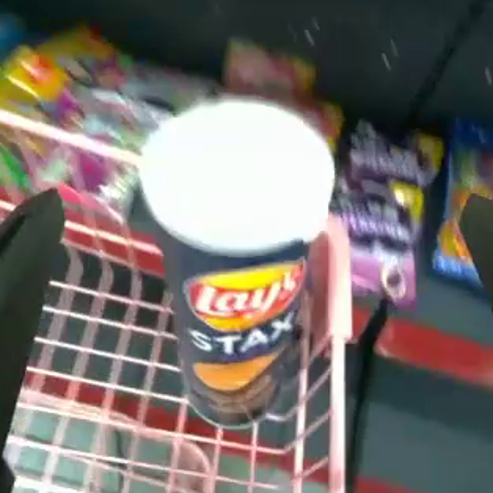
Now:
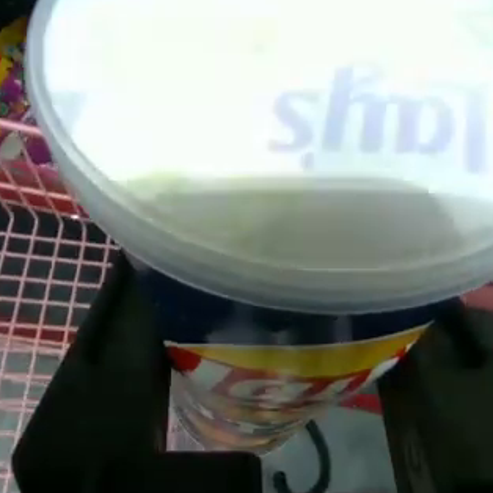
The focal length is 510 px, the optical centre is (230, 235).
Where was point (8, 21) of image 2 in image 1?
[65, 27]
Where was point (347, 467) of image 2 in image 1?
out of view
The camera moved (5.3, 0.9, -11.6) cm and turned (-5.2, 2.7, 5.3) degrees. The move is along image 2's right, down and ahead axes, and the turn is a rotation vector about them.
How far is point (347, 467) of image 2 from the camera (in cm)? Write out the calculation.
Match in image 1: out of view, so can't triangulate
Estimated depth ≈ 98.4 cm
